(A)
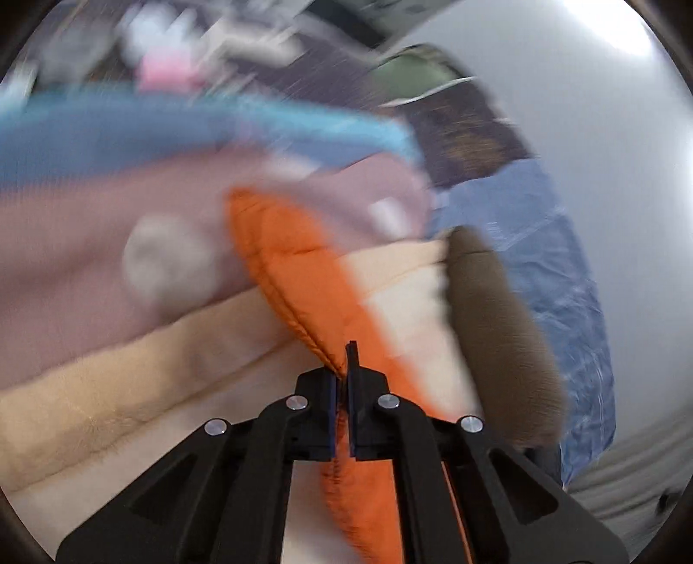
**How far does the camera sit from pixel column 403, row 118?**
0.830 metres

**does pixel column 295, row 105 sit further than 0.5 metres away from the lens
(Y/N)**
N

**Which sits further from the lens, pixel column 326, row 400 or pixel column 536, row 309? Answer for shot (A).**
Pixel column 536, row 309

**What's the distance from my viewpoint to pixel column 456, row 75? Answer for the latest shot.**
0.784 metres

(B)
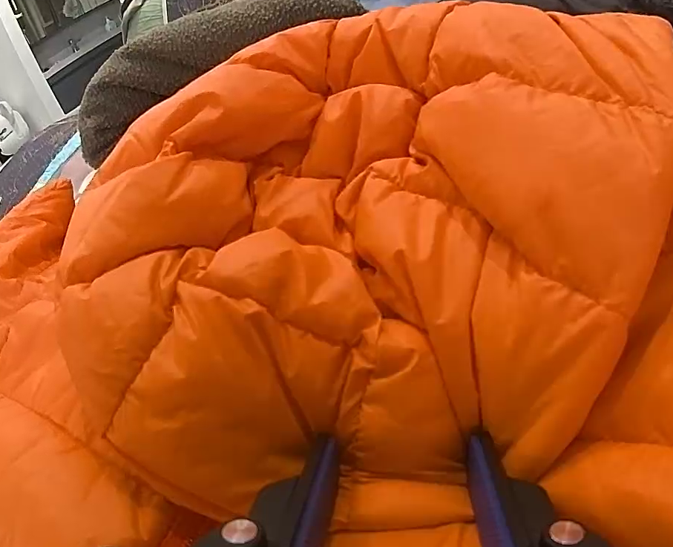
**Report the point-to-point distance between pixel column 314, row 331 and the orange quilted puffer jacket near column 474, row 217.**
0.054 metres

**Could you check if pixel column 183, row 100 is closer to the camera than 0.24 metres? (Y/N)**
Y

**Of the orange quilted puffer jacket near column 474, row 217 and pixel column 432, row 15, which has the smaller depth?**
The orange quilted puffer jacket near column 474, row 217

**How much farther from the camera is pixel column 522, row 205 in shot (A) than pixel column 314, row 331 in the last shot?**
0.630 metres

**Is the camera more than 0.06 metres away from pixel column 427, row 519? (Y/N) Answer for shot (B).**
Y

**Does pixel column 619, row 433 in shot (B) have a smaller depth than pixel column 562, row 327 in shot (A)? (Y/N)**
Y

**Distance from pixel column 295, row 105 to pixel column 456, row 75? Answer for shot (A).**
0.962 metres

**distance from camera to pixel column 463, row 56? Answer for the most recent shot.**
0.139 metres

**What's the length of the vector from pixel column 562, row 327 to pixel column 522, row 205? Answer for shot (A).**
0.470 metres

